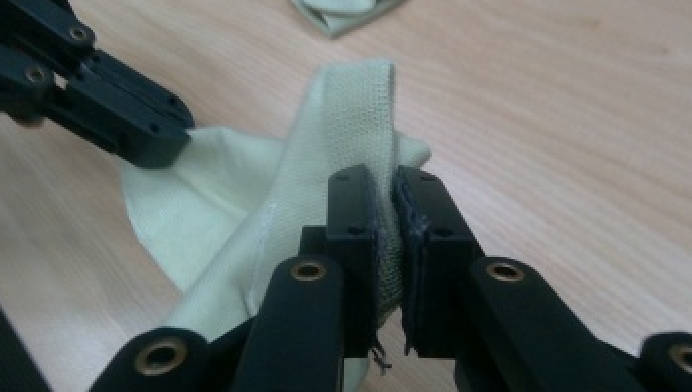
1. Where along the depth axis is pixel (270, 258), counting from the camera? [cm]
11.8 centimeters
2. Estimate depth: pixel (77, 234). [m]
0.220 meters
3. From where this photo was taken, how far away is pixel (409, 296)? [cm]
8.3 centimeters
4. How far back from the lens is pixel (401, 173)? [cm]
10.7 centimeters
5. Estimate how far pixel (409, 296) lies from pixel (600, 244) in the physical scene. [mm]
157 millimeters
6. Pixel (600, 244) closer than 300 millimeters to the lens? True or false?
true
